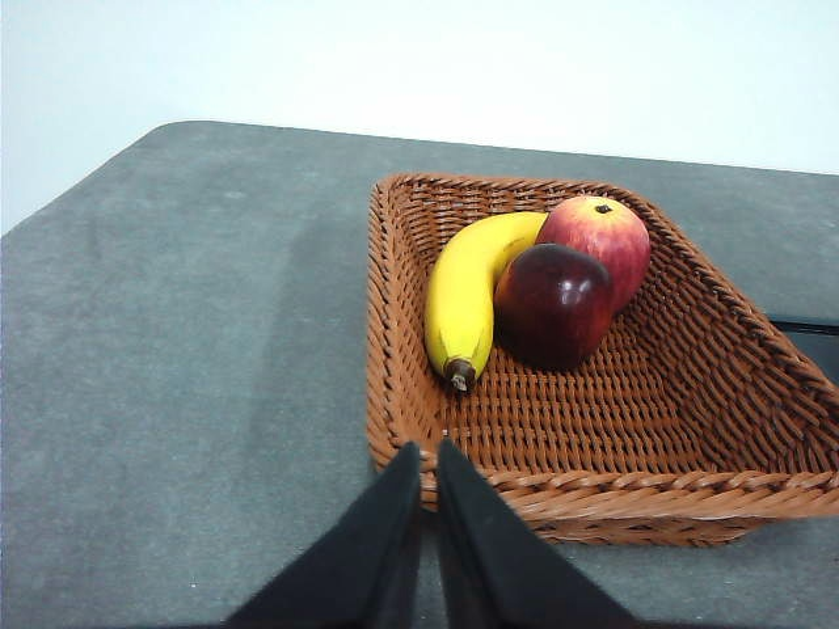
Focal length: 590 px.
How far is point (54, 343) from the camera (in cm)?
33.8
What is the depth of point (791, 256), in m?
0.527
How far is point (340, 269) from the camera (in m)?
0.440
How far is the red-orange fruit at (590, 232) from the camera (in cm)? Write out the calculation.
Actual span ≈ 6.7 cm
Endpoints: (559, 204), (642, 278)
Span in the image = √((642 - 559)² + (278 - 204)²) = 111 px
Distance from the camera = focal length · actual span / span in the image = 590 · 6.7 / 111 = 35.6 cm
